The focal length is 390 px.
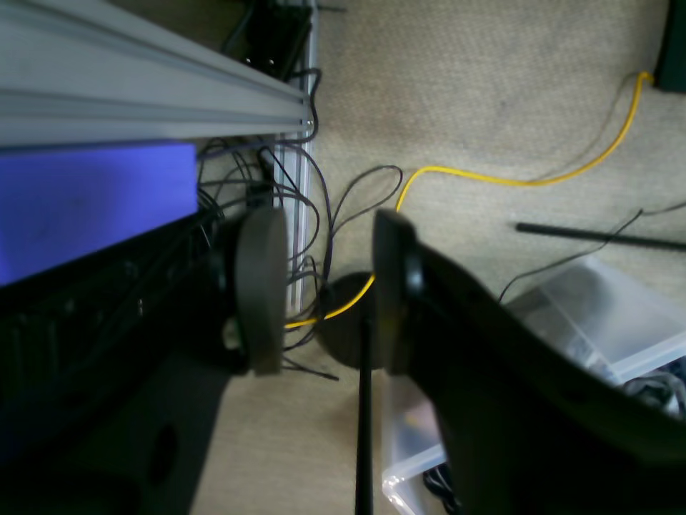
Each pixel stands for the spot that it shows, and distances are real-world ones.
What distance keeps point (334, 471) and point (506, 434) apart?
103.9cm

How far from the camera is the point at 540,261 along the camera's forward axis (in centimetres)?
77.9

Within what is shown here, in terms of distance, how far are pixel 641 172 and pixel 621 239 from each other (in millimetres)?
125

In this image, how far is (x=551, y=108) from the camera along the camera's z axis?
27.38 inches

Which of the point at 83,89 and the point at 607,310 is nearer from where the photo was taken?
the point at 83,89

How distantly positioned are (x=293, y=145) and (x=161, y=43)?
49.8cm

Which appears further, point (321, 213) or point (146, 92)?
point (321, 213)

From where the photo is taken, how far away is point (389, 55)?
2.231 ft

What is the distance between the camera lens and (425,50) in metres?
0.68

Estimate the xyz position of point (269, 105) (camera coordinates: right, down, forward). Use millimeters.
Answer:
(-80, -164, 421)

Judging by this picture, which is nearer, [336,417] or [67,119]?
[67,119]

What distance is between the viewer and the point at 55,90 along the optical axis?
0.15 m

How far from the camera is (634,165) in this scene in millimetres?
719

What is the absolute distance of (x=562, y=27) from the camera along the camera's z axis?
0.66m

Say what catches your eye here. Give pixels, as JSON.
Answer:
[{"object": "yellow cable", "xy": [519, 182]}]

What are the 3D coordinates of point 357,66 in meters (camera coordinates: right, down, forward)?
(0.025, -0.334, 0.687)

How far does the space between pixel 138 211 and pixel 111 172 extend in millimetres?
25

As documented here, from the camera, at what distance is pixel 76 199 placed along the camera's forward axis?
14.9cm
